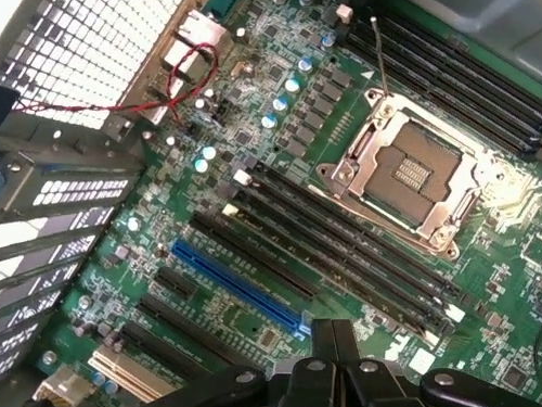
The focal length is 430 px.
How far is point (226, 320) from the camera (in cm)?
26.8
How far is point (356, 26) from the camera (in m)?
0.267
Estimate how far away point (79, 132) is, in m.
0.219
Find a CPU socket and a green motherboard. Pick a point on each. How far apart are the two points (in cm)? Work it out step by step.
CPU socket: pixel (412, 174), depth ≈ 26.5 cm
Green motherboard: pixel (536, 249), depth ≈ 26.3 cm
Gap in the image plane ≈ 9.0 cm
Depth gap = 26.5 - 26.3 = 0.2 cm
Straight-line distance = √(gap in the image plane² + depth gap²) = √(9.0² + 0.2²) = 9.0 cm
